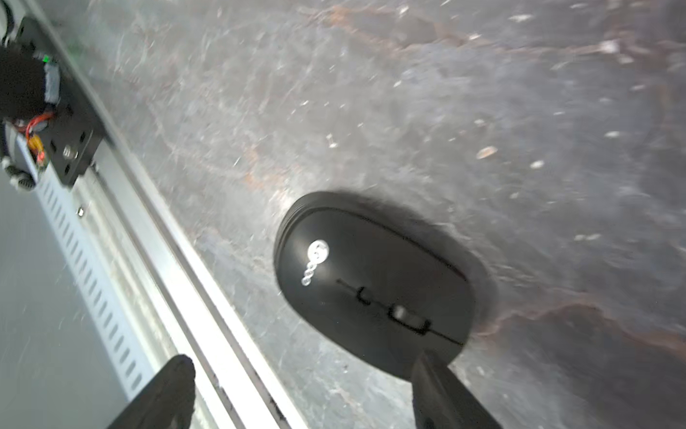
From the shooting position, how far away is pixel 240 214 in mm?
201

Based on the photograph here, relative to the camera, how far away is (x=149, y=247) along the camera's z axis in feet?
0.764

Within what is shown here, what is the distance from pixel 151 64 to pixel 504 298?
27.4 centimetres

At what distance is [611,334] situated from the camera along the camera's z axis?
138mm

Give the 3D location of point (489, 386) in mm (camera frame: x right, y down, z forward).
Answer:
(62, 69, 153)

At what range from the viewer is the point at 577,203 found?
0.460 feet

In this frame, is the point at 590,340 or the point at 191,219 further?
the point at 191,219

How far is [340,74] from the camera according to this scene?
17.6 centimetres

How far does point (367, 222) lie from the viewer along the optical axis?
0.149m

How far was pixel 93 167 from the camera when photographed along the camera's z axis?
265 millimetres

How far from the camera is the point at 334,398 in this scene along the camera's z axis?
18.0 cm

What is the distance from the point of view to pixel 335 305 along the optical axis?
0.490 ft

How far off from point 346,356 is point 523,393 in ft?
0.255

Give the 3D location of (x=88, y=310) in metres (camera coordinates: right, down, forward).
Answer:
(-0.219, 0.077, 0.257)

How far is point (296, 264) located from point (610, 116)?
0.451 feet

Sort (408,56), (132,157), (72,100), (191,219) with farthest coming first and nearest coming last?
(72,100), (132,157), (191,219), (408,56)

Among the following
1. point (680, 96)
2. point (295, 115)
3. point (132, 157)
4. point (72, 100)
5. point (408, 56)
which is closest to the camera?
point (680, 96)

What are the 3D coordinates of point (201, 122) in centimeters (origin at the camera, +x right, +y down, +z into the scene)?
(-9.9, -6.0, 21.3)

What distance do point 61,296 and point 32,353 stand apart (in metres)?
0.079

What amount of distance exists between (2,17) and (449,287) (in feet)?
1.849

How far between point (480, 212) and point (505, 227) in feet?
0.036

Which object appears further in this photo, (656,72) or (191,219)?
(191,219)

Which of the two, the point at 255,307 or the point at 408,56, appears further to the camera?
the point at 255,307
